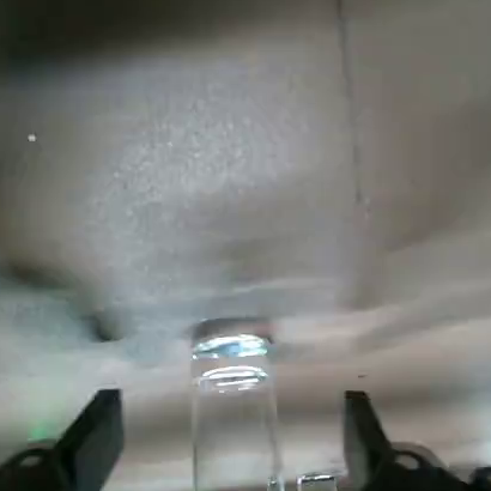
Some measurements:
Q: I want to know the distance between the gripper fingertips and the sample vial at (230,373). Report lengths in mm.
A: 17 mm
